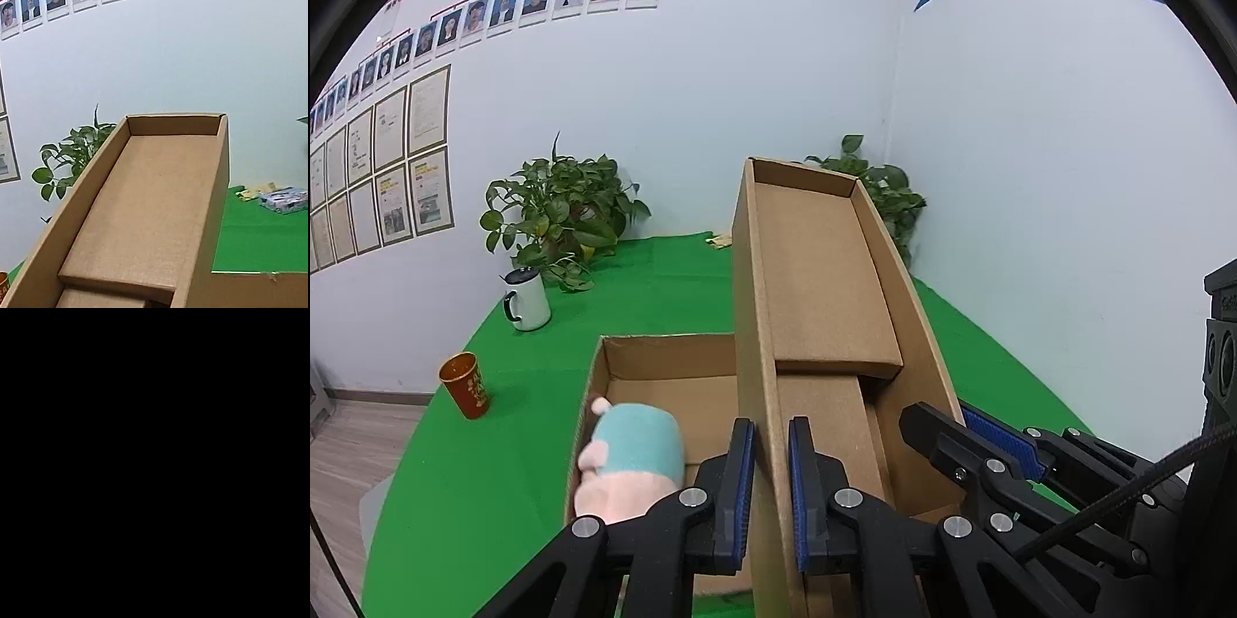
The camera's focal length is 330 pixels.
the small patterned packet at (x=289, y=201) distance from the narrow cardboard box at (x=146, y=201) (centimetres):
83
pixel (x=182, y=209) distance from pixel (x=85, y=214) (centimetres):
6
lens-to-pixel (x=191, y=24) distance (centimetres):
113
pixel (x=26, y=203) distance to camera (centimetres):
144
